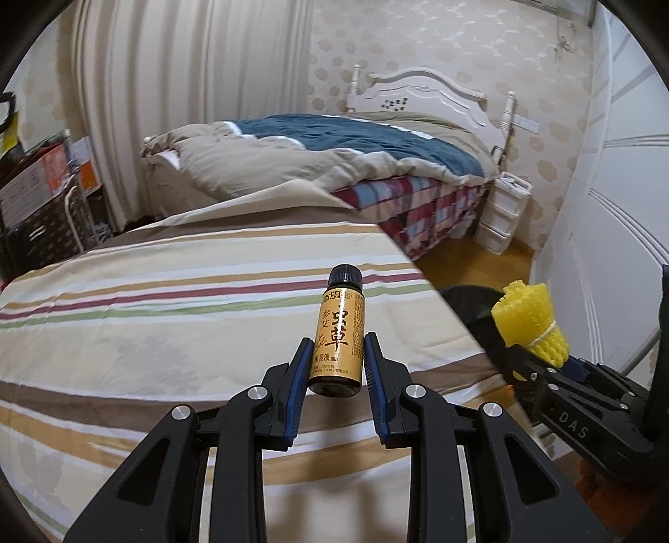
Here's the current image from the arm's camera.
width of the small gold-labelled bottle at [338, 334] (mm):
22
estimated 3D distance, the small gold-labelled bottle at [338, 334] to the striped bed cover at [167, 326] (mm):
182
